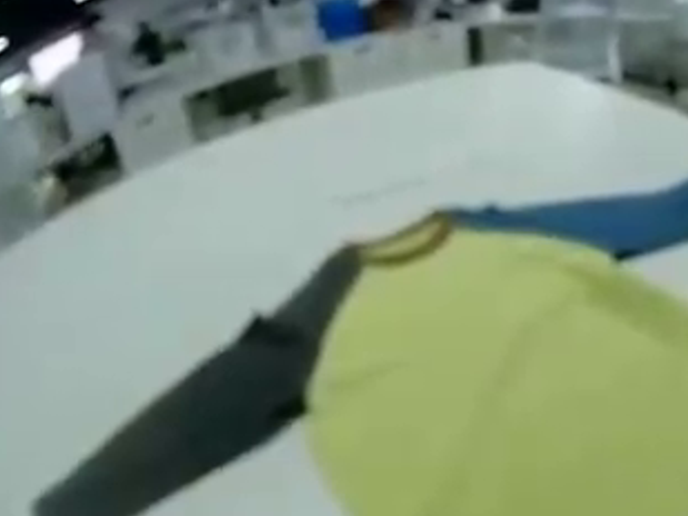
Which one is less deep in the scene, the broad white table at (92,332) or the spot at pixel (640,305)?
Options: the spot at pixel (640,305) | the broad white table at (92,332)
the spot at pixel (640,305)
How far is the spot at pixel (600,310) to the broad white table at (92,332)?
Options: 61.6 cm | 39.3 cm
61.6 cm
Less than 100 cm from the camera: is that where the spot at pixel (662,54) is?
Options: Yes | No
No
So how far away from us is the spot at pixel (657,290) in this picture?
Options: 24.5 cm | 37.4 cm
37.4 cm
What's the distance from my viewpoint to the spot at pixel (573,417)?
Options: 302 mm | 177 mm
302 mm
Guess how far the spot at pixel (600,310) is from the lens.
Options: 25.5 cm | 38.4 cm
38.4 cm
